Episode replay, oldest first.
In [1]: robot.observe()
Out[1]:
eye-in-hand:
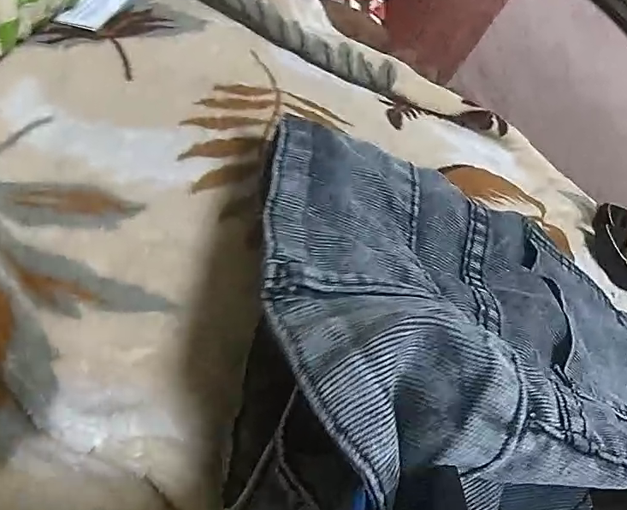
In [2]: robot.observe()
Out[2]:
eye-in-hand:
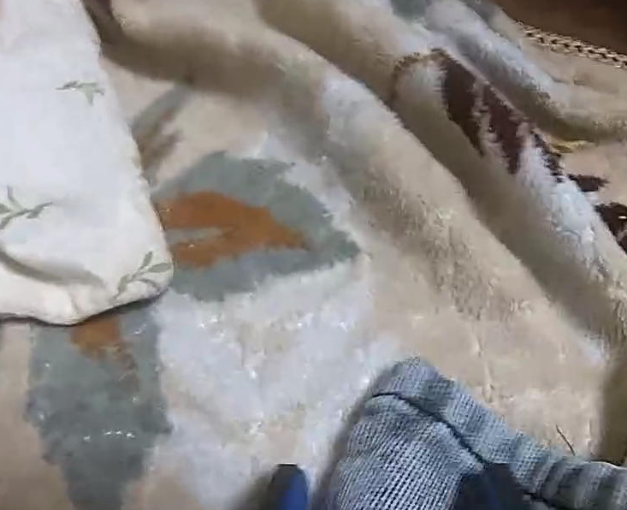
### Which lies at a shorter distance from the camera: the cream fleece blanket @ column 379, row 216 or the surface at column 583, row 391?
the surface at column 583, row 391

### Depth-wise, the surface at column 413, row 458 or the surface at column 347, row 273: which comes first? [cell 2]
the surface at column 413, row 458

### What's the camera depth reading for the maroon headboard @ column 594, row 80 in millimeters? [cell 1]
approx. 483 mm

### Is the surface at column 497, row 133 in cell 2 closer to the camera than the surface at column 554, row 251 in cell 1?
yes

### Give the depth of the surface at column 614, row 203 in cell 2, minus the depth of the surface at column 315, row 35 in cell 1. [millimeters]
-202 mm

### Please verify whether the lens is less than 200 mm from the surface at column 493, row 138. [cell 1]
no

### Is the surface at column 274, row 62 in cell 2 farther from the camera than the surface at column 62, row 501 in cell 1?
yes

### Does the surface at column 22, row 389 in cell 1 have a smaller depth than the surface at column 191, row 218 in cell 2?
yes

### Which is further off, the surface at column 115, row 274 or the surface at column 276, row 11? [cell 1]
the surface at column 276, row 11

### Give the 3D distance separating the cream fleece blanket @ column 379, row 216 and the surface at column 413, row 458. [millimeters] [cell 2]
approx. 78 mm

